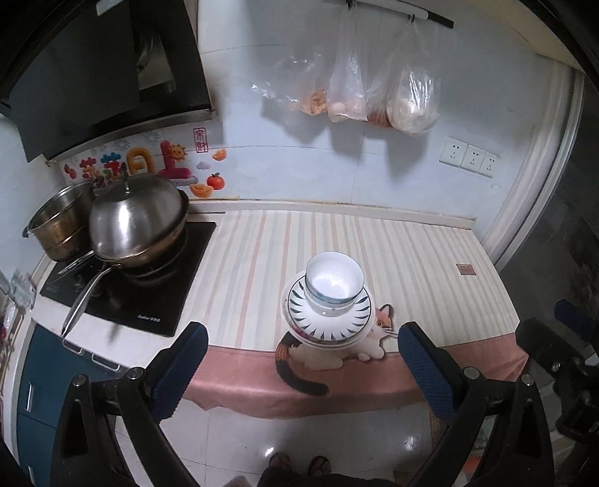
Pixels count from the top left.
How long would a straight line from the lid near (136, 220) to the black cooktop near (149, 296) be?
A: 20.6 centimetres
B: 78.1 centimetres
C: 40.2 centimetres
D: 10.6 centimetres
A
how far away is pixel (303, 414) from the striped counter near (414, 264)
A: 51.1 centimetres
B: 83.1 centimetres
A
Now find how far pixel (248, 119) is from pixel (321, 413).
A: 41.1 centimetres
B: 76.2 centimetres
B
